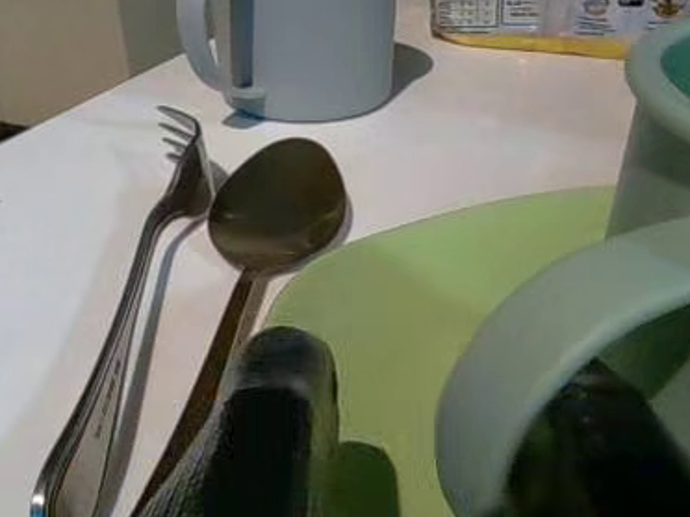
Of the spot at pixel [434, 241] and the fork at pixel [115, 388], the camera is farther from the spot at pixel [434, 241].
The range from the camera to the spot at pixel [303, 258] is 8.4 inches.
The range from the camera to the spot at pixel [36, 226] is 9.5 inches.
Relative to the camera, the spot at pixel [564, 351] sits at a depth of 3.3 inches.
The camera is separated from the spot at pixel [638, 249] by 3.6 inches.
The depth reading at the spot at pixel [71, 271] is 8.6 inches.
